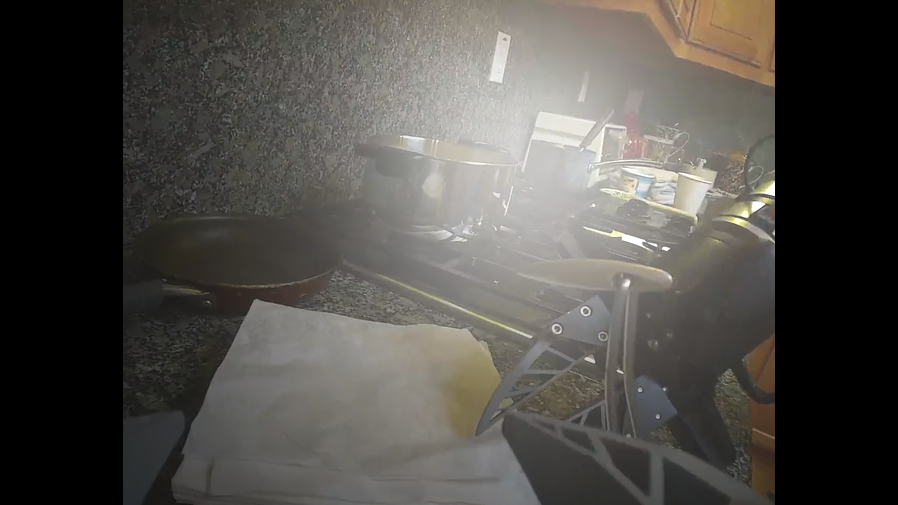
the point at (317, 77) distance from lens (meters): 0.706
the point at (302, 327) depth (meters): 0.330
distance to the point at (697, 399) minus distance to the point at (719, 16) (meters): -1.544
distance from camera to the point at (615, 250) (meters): 0.814
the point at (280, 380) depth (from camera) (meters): 0.267
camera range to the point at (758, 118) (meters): 2.237
